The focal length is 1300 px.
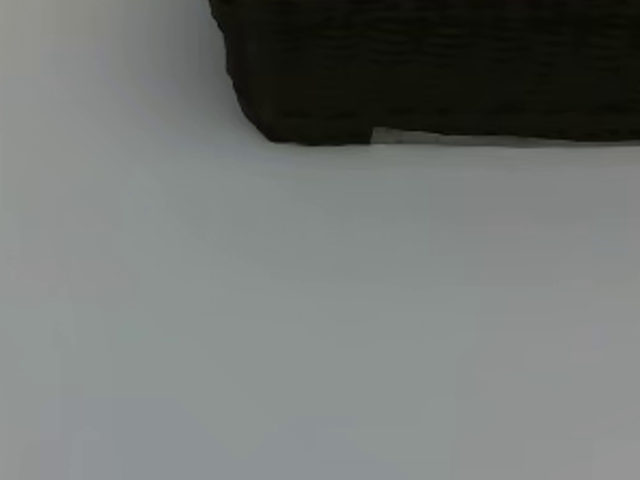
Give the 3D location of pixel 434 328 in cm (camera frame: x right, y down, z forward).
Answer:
(4.2, 3.3, 48.7)

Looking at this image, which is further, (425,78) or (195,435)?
(425,78)

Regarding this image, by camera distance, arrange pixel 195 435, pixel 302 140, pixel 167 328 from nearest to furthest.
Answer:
1. pixel 195 435
2. pixel 167 328
3. pixel 302 140

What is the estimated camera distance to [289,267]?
0.500 meters

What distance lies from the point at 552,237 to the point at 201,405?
0.160m

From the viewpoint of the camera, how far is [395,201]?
0.530 meters

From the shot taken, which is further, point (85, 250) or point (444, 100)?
point (444, 100)

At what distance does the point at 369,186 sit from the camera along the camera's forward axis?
1.754 ft

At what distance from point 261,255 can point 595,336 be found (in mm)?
127

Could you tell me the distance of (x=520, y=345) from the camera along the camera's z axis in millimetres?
485

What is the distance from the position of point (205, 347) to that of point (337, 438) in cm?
5.9

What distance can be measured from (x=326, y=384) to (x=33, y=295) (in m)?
0.114

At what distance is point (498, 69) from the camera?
51.6 centimetres

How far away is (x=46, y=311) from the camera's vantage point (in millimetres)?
474

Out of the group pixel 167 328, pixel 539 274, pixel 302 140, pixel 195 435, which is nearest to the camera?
pixel 195 435

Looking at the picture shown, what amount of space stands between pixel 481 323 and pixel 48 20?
0.801ft

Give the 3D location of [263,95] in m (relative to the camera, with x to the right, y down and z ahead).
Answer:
(-0.022, -0.057, 0.524)

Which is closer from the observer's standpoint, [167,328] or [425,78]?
[167,328]

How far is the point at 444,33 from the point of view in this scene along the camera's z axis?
49.4cm

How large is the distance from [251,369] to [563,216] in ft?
0.487

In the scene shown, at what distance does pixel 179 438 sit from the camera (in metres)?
0.442

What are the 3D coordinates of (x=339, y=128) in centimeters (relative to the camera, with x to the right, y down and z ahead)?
(0.8, -4.5, 53.9)

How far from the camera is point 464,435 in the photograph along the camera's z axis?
1.492ft
